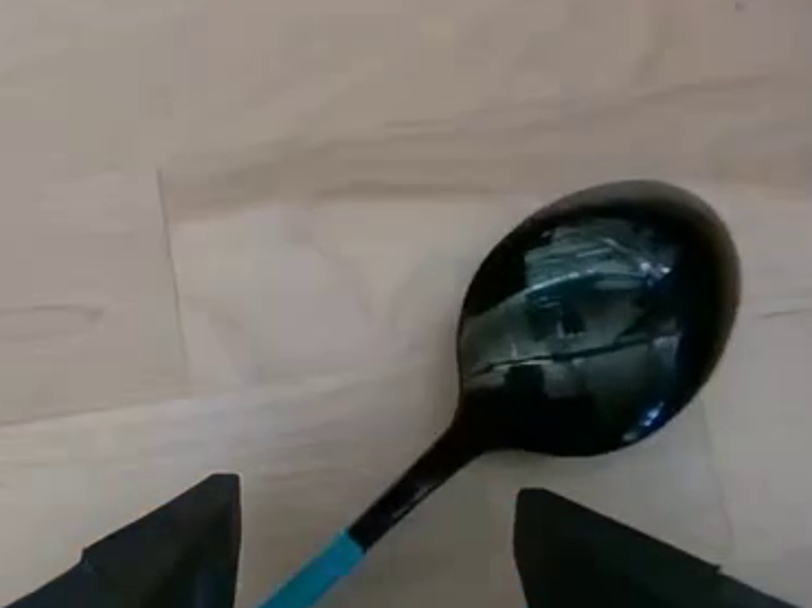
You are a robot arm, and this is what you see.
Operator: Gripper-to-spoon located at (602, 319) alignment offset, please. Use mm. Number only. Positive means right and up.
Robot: 36, 23
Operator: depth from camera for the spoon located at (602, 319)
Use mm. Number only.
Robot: 117
